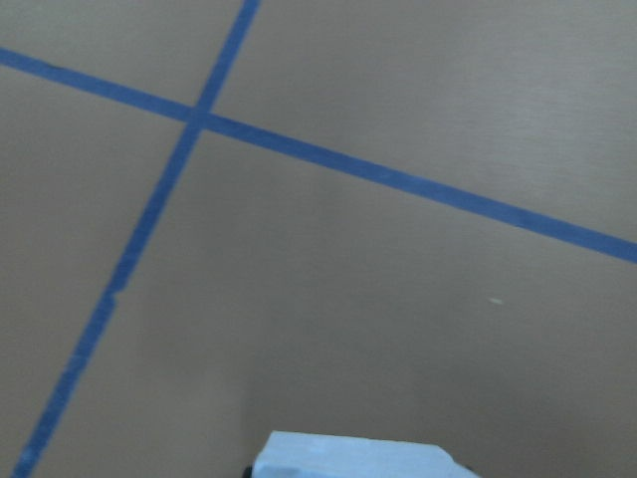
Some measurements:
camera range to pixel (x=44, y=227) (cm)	23
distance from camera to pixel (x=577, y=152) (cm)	23
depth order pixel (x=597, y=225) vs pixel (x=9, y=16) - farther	pixel (x=9, y=16)
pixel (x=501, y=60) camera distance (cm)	24
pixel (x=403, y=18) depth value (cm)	25
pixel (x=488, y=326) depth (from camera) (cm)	21
